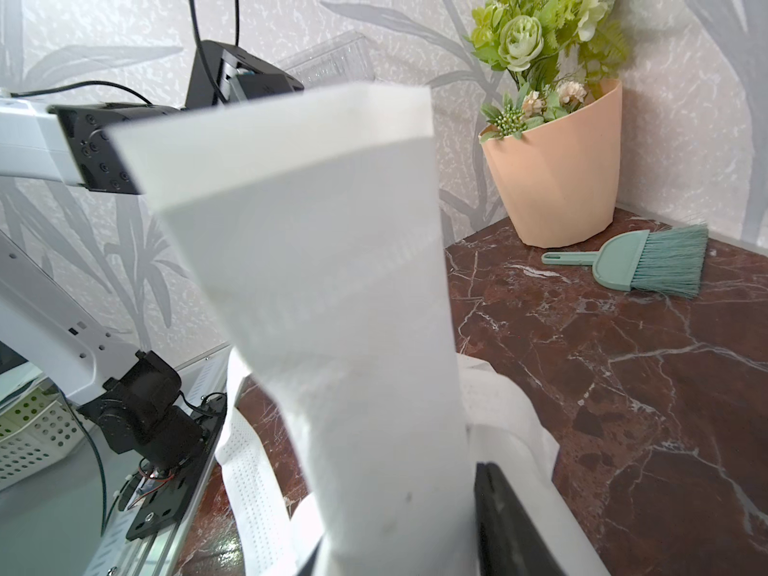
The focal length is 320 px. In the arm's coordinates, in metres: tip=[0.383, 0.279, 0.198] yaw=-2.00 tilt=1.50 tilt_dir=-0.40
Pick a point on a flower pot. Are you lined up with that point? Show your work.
Flower pot: at (556, 171)
Where the gripper would land if lowered straight down: (431, 475)
Gap right in the picture ≈ 0.155 m
Gap up in the picture ≈ 0.397 m
Picture right, in the arm's axes = (cos(yaw), sin(yaw)) = (cos(-2.00), sin(-2.00)) = (-0.416, -0.909)
Picture up, in the arm's axes = (-sin(yaw), cos(yaw)) = (0.909, -0.416)
Move = gap right × picture right + gap up × picture up = 0.155 × (-0.416, -0.909) + 0.397 × (0.909, -0.416) = (0.296, -0.306) m
Target = tip + move = (0.383, 0.279) + (0.296, -0.306) = (0.679, -0.027) m
Distance to move = √(0.296² + (-0.306)²) = 0.426 m
Lined up (within 0.02 m)? 0.426 ≥ 0.02, so no
